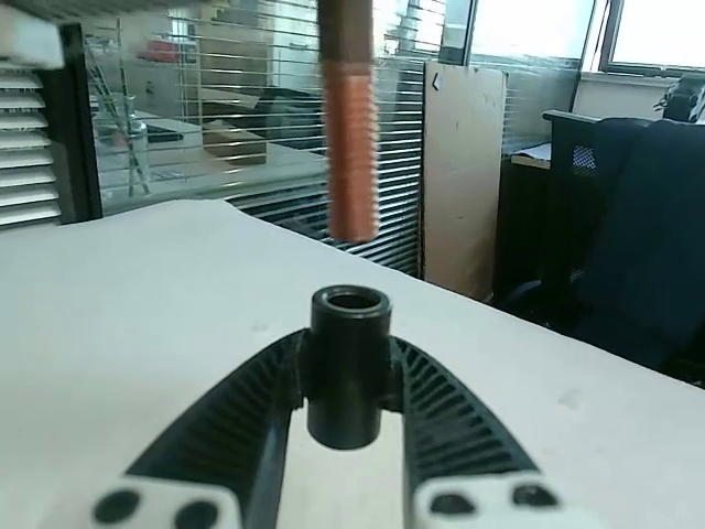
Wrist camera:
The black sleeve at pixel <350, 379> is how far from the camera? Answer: 12.7 centimeters.
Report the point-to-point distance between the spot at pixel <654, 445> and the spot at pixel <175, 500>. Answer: 36.7 centimeters.
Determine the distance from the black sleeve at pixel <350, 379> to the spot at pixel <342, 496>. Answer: 19.2 centimeters.
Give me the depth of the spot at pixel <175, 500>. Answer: 7.6 centimeters.
